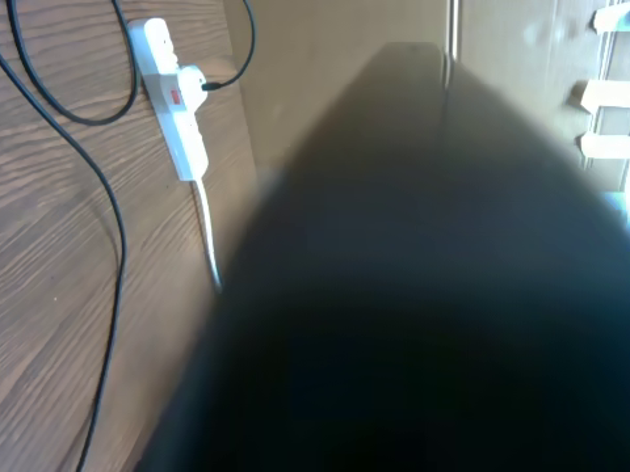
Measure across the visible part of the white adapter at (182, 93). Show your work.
Physical span ~ 6.5 cm
Opposite edges: (152, 105), (201, 87)
Span in the image = sqrt((201 - 152)**2 + (105 - 87)**2) = 52 px
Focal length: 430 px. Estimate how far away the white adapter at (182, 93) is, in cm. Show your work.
Distance from the camera = focal length * physical span / span in the image = 430 * 6.5 / 52 = 53.8 cm
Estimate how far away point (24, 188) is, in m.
0.333
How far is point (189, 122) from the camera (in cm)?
57.7
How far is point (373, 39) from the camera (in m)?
0.830
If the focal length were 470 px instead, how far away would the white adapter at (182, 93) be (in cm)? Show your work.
Distance from the camera = focal length * physical span / span in the image = 470 * 6.5 / 52 = 58.8 cm
